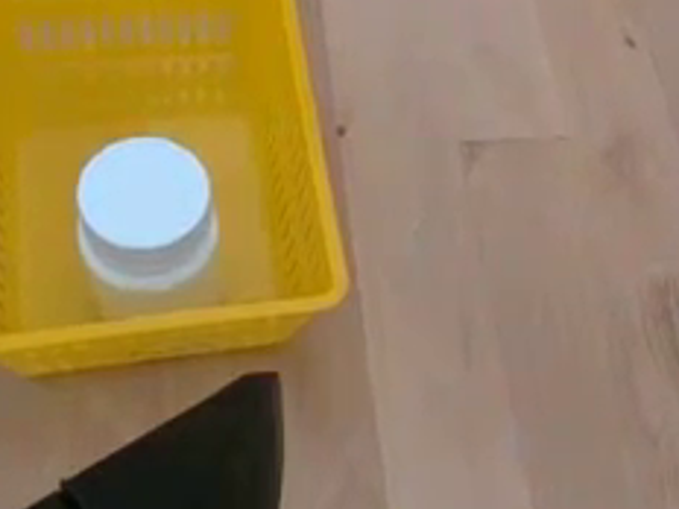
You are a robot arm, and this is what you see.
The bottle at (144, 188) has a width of three centimetres.
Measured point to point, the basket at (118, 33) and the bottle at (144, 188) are eleven centimetres apart.
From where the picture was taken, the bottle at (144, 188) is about twenty-six centimetres away.
